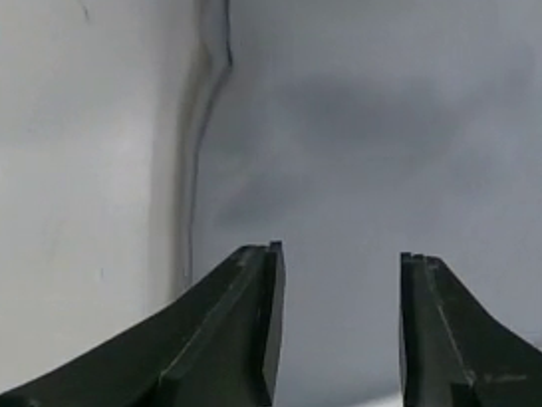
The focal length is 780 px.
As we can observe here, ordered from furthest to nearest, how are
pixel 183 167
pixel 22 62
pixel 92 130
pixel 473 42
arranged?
pixel 473 42, pixel 183 167, pixel 92 130, pixel 22 62

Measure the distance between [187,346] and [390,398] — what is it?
339mm

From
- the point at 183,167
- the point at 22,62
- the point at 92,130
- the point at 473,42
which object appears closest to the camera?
the point at 22,62

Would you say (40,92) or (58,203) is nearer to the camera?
(40,92)

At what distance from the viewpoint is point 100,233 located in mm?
286

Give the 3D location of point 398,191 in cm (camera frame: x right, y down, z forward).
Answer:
(5.6, -0.5, 34.0)

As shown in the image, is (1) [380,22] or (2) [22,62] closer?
(2) [22,62]

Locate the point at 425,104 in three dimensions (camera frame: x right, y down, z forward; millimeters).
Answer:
(64, -41, 319)

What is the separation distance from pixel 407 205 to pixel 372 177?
2.8 cm

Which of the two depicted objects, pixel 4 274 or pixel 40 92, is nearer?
pixel 40 92

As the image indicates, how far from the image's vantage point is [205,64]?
26.9 cm

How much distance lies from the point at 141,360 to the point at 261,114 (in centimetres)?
20.2

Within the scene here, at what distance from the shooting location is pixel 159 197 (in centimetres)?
28.9

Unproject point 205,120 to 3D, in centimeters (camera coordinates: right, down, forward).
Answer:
(-2.2, -3.0, 28.0)

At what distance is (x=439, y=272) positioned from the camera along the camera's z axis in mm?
126

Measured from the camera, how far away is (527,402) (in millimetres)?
76

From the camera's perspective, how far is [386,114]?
31.4 centimetres

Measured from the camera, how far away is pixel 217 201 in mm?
301

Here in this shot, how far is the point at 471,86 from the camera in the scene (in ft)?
1.064

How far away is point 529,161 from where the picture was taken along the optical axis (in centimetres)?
36.6

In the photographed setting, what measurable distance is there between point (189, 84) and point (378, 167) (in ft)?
0.315

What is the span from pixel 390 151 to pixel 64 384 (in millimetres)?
252
